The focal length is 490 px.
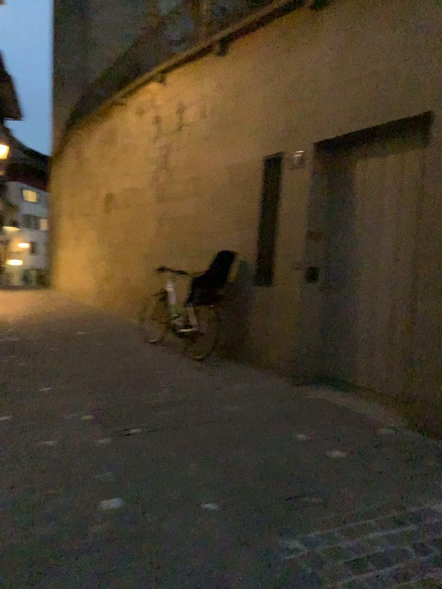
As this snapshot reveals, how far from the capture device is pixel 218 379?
16.3 feet

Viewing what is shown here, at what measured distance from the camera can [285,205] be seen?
4.89 metres

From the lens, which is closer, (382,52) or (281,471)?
(281,471)

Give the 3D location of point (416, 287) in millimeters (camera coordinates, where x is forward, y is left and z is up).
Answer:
(3900, -1565, 3)

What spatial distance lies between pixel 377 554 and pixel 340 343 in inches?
101

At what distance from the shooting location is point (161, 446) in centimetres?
333

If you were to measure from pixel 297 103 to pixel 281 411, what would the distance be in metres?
2.91

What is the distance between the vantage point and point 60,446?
3.30 meters

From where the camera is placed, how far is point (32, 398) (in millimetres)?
4301

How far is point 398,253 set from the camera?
405 centimetres

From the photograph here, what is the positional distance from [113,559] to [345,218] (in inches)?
135

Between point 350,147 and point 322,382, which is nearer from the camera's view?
point 350,147

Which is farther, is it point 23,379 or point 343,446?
point 23,379

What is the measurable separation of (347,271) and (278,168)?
1272 mm

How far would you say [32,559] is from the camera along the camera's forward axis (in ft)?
6.97

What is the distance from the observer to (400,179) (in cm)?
403

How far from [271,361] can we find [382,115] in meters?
2.50

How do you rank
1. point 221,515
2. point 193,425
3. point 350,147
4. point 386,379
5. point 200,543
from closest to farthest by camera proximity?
point 200,543
point 221,515
point 193,425
point 386,379
point 350,147

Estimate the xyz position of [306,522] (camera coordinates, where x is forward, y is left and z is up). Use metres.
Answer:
(2.41, -0.42, -1.15)

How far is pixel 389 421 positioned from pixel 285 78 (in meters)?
3.39

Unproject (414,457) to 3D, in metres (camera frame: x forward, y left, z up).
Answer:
(3.19, -1.27, -1.11)

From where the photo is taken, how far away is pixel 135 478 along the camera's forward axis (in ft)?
9.37

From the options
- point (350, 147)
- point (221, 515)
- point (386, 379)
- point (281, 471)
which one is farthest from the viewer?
point (350, 147)
